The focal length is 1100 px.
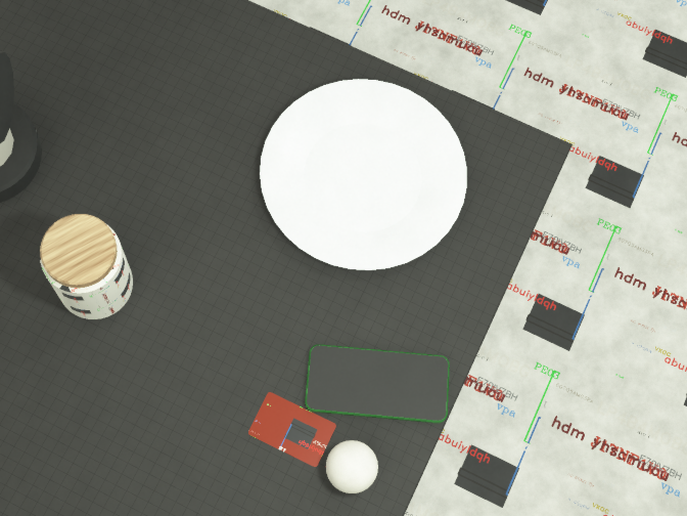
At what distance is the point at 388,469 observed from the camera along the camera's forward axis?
123.0 centimetres

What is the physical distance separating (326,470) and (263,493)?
79 mm

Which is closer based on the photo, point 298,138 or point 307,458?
point 307,458

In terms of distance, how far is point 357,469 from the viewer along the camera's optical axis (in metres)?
1.173

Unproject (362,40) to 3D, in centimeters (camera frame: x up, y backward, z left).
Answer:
(48.8, -248.2, -4.2)

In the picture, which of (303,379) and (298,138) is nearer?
(303,379)

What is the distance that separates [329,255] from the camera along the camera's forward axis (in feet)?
4.236

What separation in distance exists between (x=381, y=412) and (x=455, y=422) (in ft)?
3.266

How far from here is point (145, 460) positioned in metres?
1.218

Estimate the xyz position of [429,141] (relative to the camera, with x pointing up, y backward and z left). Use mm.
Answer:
(142, -1353, -105)

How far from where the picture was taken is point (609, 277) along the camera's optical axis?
2329 millimetres

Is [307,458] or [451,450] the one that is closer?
[307,458]

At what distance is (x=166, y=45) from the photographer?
1389mm

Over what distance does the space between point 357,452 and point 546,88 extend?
1478 mm

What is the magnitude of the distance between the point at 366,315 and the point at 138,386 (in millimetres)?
274

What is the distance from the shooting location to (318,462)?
1.227m

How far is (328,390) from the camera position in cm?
124.7

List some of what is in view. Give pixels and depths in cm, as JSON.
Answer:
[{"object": "plate", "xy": [363, 174], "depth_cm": 134.1}, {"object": "card", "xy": [291, 429], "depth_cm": 123.8}, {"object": "ball", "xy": [352, 467], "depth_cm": 117.2}, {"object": "phone", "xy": [377, 383], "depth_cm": 125.3}]
